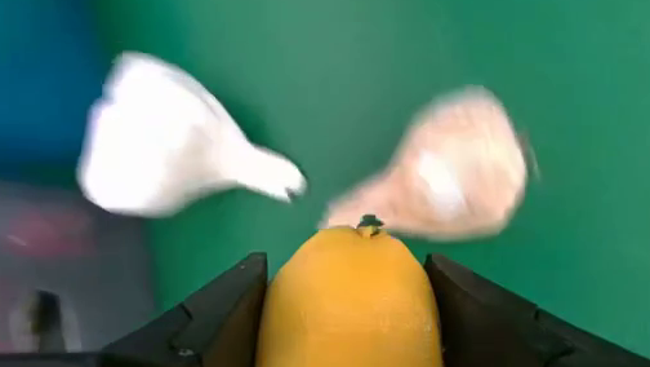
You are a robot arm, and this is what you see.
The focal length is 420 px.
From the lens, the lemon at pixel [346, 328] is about 7.8cm away.
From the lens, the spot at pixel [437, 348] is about 8.3cm away.
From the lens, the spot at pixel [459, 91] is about 15.7cm away.
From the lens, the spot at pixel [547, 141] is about 15.1cm away.
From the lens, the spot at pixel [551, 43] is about 15.1cm away.
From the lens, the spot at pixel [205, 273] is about 17.7cm away.
